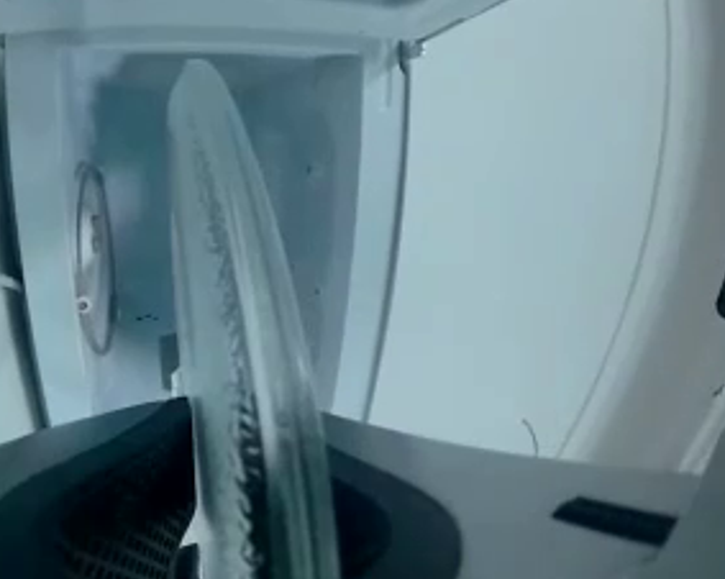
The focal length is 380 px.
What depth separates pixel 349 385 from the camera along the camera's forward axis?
0.941ft

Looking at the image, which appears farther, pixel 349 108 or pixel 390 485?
pixel 349 108

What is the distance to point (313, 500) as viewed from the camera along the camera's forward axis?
0.083 metres

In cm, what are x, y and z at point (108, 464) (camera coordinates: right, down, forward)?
(-4.9, 4.0, 6.8)

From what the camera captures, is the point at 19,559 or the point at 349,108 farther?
the point at 349,108

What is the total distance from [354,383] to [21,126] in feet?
0.889

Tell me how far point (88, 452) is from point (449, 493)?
7.3cm

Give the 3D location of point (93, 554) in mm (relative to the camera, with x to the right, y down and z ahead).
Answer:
(-48, 59, 61)

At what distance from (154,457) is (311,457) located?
0.124ft

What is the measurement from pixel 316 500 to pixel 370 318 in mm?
193

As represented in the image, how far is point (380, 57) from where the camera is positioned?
0.216 m

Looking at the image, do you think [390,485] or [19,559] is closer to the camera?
[19,559]

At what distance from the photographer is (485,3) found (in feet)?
0.497

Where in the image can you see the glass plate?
(239, 390)

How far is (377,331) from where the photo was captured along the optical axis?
11.03 inches

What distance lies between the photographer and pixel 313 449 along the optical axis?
8.7 cm

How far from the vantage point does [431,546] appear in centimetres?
6.2

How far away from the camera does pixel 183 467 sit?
99mm
